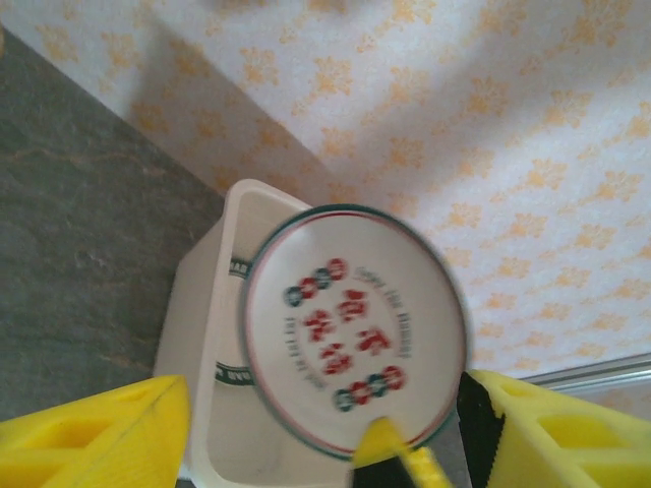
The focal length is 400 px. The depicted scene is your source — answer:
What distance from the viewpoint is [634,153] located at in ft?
1.592

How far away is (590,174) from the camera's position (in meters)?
0.518

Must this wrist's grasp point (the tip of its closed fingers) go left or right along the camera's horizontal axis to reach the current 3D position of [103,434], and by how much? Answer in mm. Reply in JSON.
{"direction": "left", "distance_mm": 37}

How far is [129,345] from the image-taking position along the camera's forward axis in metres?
0.477

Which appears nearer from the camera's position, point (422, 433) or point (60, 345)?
point (422, 433)

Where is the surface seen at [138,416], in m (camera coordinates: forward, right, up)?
(0.071, -0.033, -0.031)

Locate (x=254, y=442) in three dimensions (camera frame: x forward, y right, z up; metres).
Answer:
(0.528, -0.087, -0.263)

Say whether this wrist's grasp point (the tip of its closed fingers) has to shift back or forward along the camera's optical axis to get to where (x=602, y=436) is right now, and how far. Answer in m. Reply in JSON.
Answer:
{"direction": "back", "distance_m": 0.028}

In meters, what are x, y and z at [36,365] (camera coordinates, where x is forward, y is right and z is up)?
(0.407, -0.292, -0.124)

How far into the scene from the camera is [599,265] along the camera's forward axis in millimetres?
621

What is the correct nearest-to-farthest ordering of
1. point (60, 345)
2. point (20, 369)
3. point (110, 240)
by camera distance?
point (20, 369) → point (60, 345) → point (110, 240)

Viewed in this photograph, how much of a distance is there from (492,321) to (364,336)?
0.580 meters

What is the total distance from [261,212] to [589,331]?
0.648 metres

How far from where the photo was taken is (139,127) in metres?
0.609

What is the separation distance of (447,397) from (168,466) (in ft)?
0.665

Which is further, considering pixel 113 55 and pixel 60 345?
pixel 113 55

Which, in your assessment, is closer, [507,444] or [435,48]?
[507,444]

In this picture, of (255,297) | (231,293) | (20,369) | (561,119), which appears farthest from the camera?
(231,293)

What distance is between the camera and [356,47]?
1.531ft

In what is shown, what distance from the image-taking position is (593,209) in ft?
1.817

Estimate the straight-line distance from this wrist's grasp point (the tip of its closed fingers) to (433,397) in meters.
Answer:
0.184

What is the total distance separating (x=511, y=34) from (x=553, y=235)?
0.311 metres

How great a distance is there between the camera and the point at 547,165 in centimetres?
52.1

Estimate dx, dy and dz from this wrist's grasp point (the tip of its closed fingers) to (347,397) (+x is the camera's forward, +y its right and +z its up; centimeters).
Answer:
(19.6, 1.8, -7.6)

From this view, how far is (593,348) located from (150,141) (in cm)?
88.4

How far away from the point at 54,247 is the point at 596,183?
684mm

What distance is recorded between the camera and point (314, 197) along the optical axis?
0.642 metres
